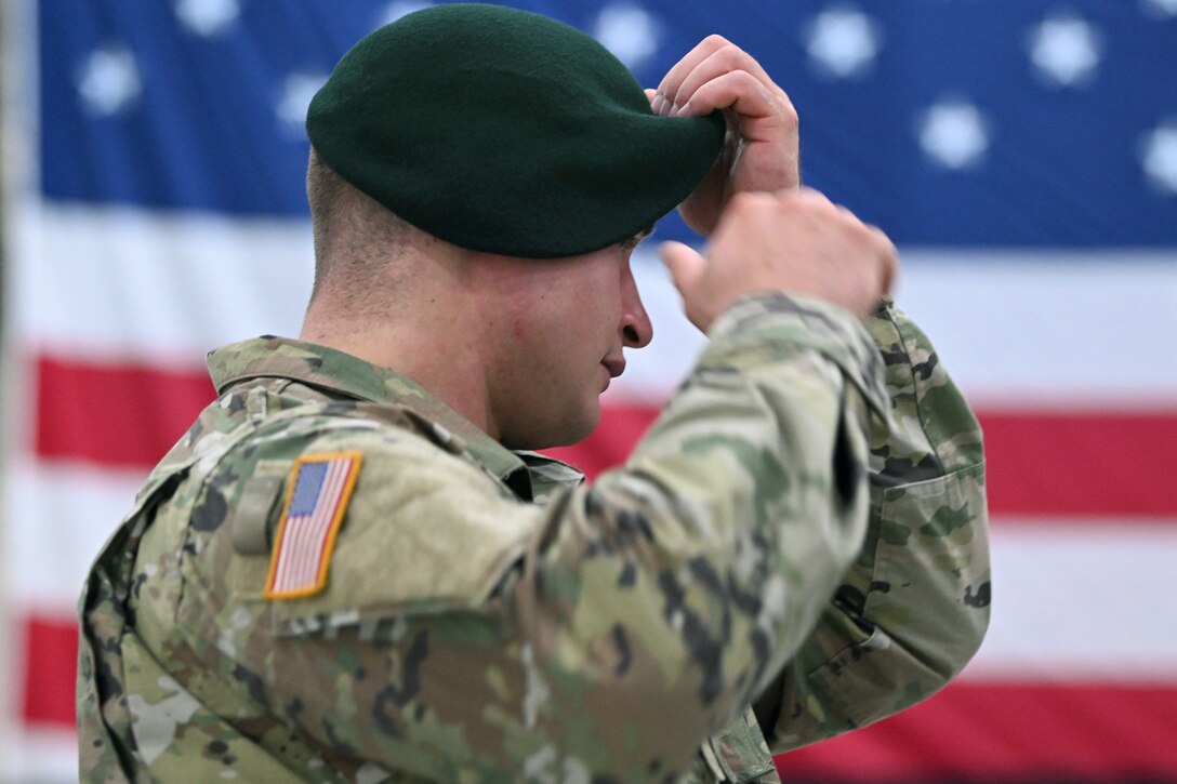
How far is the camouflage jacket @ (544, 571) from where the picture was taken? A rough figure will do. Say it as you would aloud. four feet
